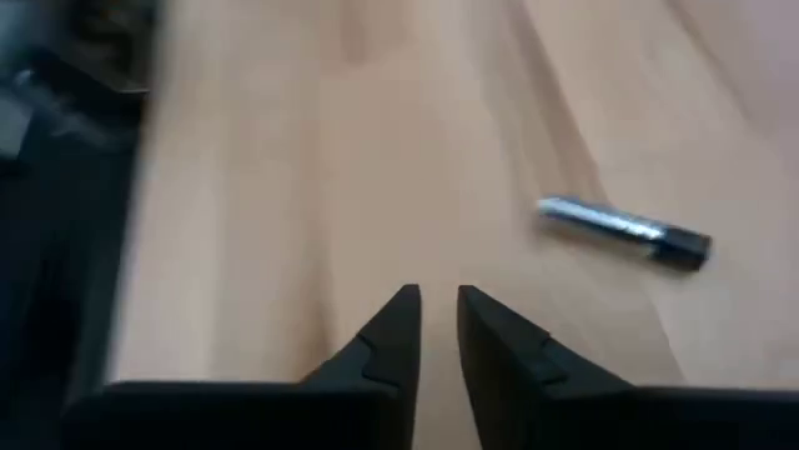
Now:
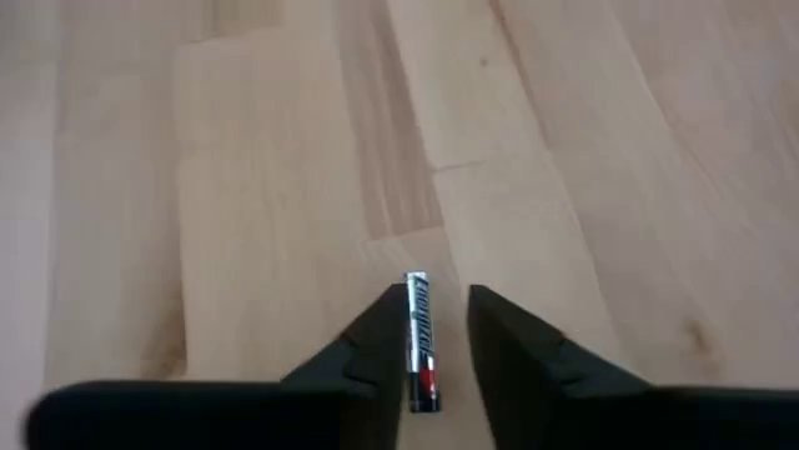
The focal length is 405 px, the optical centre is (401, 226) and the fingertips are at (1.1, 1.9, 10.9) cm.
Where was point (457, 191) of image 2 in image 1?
[632, 192]
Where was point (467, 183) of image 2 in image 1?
[642, 178]
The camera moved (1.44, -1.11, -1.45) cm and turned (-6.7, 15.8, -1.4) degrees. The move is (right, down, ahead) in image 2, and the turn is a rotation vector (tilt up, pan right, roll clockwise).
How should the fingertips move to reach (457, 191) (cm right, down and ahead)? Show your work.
Same point in image 1: (632, 192)
Lens distortion: small
Without the rotation = (632, 192) rotated by (6.7, -15.8, 1.4) degrees = (505, 153)
Disparity in x = 505 − 457 = 48 px
Pixels from centre = 505 − 401 = 104 px
Depth = (focal length × move right − pixels from centre × move ahead) / disparity = (405 × 1.44 − 104 × (-1.45)) / 48 = (583.2 − (-150.8)) / 48 = 734 / 48 = 15.3 cm
Right of the camera = (x − centre x) × depth / focal length = (457 − 401) × 15.3 / 405 = 2.1 cm
Down from the camera = (y − centre y) × depth / focal length = (191 − 226) × 15.3 / 405 = -1.3 cm
From the fingertips = (right, down, depth) − fingertips = (2.1, -1.3, 15.3) − (1.1, 1.9, 10.9) = (1.0, -3.2, 4.4) cm
Between the fingers? no
